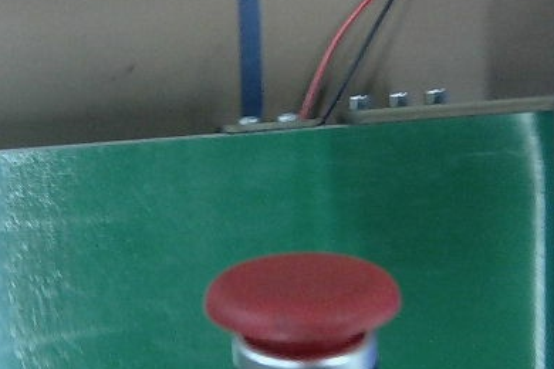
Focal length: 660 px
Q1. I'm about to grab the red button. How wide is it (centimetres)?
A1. 4.1 centimeters

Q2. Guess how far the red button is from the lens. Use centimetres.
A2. 13.3 centimeters

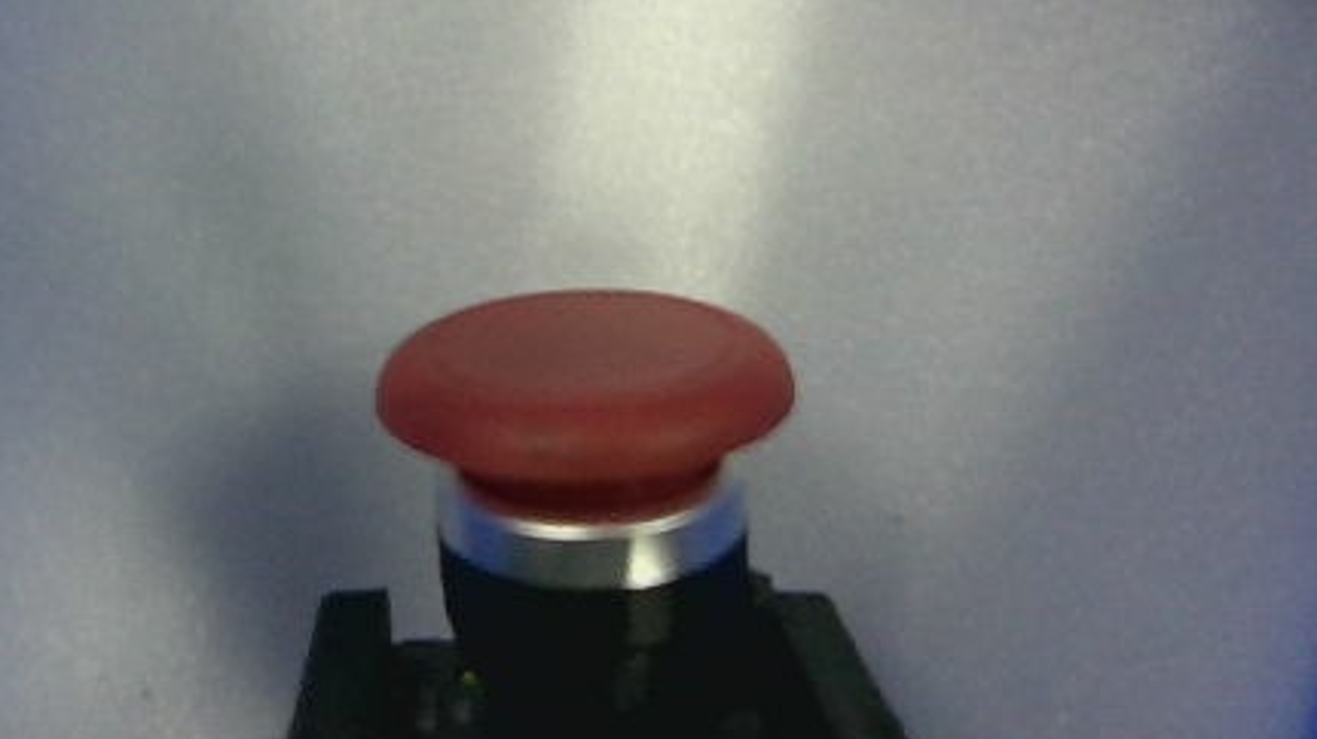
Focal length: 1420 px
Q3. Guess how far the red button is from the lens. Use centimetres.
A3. 12.8 centimeters

